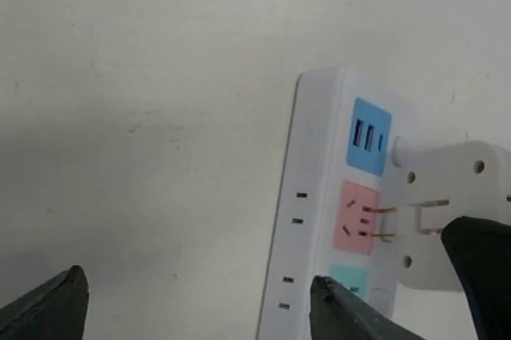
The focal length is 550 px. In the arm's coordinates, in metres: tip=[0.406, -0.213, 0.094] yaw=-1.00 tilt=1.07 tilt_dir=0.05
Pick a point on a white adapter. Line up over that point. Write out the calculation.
White adapter: pixel (469, 178)
Going straight down, the gripper lands at: (64, 264)
Gap right in the image ~ 0.138 m
Gap up in the image ~ 0.035 m
Image right, in the arm's axes = (cos(yaw), sin(yaw)) = (cos(-1.00), sin(-1.00)) = (0.540, -0.841)
Image up, in the arm's axes = (-sin(yaw), cos(yaw)) = (0.841, 0.540)
Move = gap right * image right + gap up * image up = 0.138 * (0.540, -0.841) + 0.035 * (0.841, 0.540) = (0.104, -0.097) m
Goal = tip + move = (0.406, -0.213) + (0.104, -0.097) = (0.510, -0.310) m
Distance to move = sqrt(0.104**2 + (-0.097)**2) = 0.142 m
Lined up before moving (within 0.02 m)? 0.142 >= 0.02, so no
